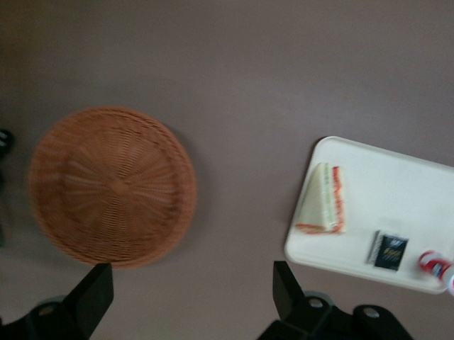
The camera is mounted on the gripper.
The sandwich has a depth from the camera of 48.8 cm.
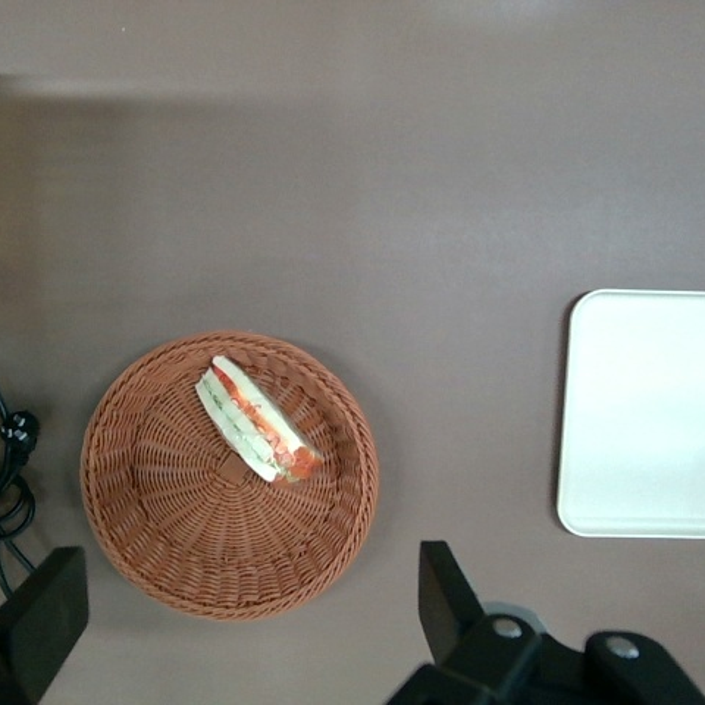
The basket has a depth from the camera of 59.9 cm.
